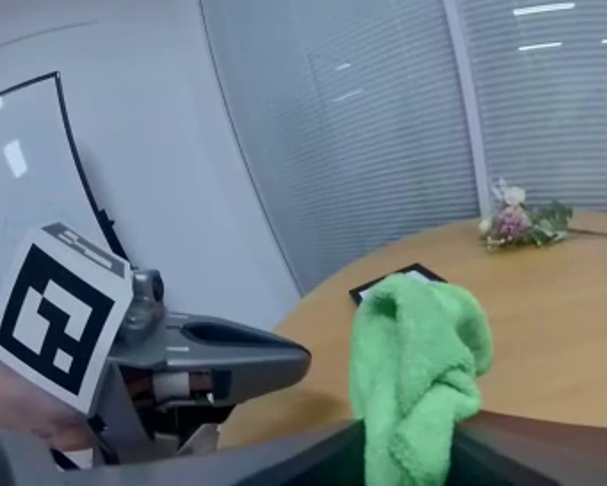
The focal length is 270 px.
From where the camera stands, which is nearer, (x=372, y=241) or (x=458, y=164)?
(x=458, y=164)

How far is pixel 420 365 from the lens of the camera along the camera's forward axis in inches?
3.16

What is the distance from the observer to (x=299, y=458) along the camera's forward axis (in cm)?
6.6

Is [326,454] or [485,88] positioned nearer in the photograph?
[326,454]

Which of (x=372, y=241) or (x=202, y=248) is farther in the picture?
(x=202, y=248)

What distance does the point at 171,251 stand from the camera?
1.440 meters

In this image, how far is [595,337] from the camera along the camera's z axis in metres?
0.171

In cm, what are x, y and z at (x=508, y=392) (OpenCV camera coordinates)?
(19.1, 14.6, 18.2)

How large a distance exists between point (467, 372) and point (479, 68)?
2.738 feet

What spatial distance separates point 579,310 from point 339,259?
1042 millimetres

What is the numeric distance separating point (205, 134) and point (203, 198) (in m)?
0.342

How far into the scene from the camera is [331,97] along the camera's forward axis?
0.951 metres

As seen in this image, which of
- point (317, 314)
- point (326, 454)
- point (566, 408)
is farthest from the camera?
point (317, 314)

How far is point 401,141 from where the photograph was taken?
0.827 m

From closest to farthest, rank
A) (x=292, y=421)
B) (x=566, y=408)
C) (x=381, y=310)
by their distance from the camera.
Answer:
(x=381, y=310)
(x=566, y=408)
(x=292, y=421)

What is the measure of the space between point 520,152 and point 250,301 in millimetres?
1552

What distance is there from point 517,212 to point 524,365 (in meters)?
0.338

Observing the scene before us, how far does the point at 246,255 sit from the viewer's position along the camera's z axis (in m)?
1.648

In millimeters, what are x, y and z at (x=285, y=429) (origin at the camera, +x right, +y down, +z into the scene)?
(-34, 209, 275)

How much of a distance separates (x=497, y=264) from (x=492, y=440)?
1.496 feet

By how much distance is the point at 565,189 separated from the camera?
1.661 feet

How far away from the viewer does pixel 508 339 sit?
242mm

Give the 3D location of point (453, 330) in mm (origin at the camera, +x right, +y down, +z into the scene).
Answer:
(55, 33, 86)
